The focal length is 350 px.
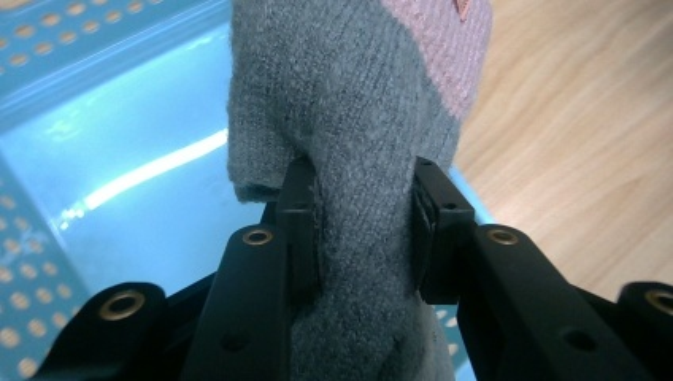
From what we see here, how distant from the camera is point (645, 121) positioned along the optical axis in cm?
30.2

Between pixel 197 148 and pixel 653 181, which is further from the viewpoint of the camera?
pixel 653 181

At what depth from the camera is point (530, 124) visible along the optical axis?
0.283 m

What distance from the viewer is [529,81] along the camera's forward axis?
0.291m

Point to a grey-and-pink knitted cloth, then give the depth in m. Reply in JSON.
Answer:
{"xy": [356, 118], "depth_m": 0.086}

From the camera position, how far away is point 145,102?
234 mm

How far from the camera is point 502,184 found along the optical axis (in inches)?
10.59

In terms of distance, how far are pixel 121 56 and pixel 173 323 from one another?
0.240m

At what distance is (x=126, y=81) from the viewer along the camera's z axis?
0.235 m

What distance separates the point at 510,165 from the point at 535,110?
5.7 centimetres

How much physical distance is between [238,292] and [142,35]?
0.253m

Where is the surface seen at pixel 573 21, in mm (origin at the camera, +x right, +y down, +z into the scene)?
(216, -155, 312)

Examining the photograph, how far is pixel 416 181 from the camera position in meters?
0.092

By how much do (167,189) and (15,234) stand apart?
88 millimetres

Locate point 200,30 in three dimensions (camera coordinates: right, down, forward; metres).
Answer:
(-0.100, -0.117, 0.251)

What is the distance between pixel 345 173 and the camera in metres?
0.087

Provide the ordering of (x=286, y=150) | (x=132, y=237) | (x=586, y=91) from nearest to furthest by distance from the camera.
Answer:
1. (x=286, y=150)
2. (x=132, y=237)
3. (x=586, y=91)

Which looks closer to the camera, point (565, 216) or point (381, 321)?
point (381, 321)
